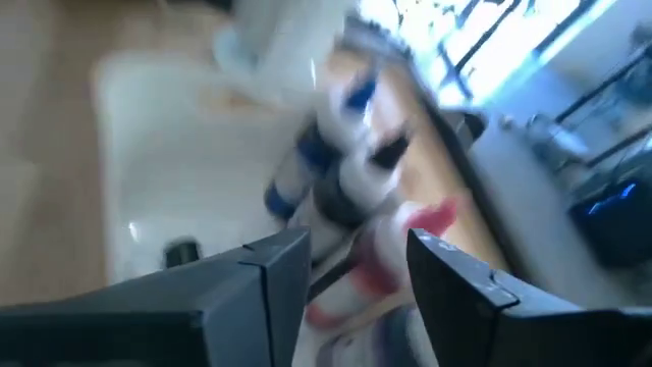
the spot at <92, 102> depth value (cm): 22.5
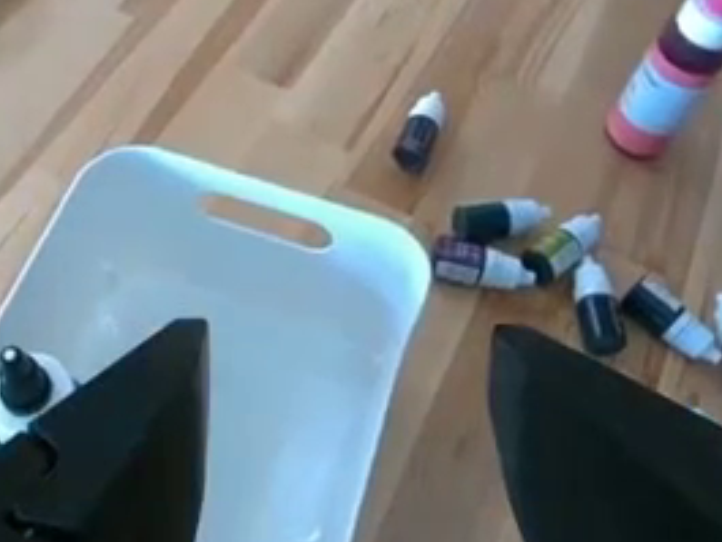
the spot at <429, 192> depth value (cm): 45.9
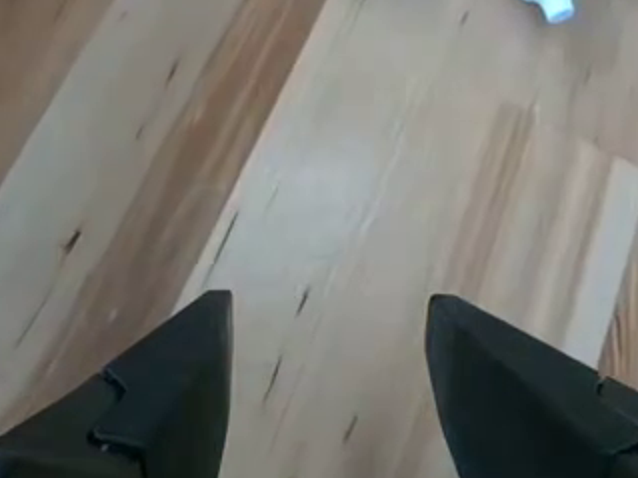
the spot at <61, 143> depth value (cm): 13.8
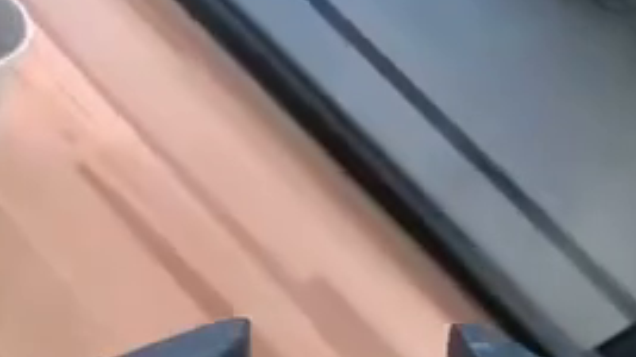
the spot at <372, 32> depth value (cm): 221.7
